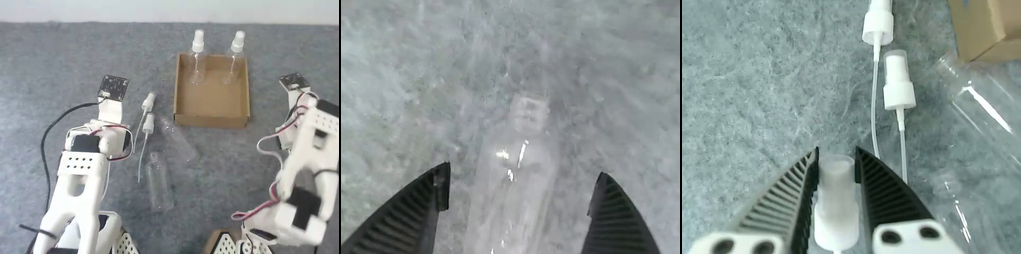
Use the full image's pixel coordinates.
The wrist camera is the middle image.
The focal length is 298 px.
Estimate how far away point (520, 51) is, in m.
0.16
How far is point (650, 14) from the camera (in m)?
0.16
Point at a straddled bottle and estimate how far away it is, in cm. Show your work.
Location: (514, 185)
Edges: (474, 185), (549, 198)
Size in the image = sqrt((549 - 474)**2 + (198 - 185)**2) = 76 px
True size ~ 5.0 cm
Distance = focal length * true size / size in the image = 298 * 5.0 / 76 = 19.6 cm
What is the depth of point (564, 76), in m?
0.17
